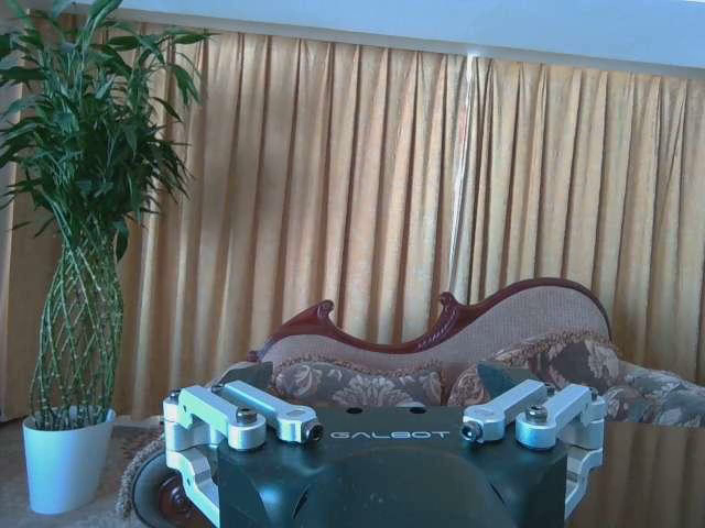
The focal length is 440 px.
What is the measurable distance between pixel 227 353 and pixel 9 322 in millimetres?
1214

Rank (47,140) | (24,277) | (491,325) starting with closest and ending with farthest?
(47,140) < (491,325) < (24,277)

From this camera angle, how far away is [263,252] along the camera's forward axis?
2.551m

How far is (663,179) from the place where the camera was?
2.669 meters

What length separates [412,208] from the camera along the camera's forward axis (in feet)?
8.406

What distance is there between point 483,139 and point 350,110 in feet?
2.648

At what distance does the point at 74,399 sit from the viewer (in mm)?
1829

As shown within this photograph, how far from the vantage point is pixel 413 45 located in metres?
2.487

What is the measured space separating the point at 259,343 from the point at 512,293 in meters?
1.429

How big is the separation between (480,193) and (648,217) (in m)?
1.061

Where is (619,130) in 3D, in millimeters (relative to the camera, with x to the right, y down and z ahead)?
(1632, -861, 2645)

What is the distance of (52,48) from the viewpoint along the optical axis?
163.2 cm

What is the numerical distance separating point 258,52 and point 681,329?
120.45 inches

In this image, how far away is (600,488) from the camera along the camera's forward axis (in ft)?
1.885

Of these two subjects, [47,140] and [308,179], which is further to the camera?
[308,179]

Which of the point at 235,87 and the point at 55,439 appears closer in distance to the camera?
the point at 55,439

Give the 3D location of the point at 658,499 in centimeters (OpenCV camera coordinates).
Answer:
(39.5, 29.9, 56.0)

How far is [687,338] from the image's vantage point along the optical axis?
2650 mm

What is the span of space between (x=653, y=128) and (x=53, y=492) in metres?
3.646

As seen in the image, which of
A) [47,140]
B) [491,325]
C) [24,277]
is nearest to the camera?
[47,140]

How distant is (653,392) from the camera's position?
1.602m

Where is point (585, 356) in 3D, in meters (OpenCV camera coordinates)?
(0.947, 0.356, 1.766)

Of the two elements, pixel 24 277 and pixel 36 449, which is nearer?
pixel 36 449
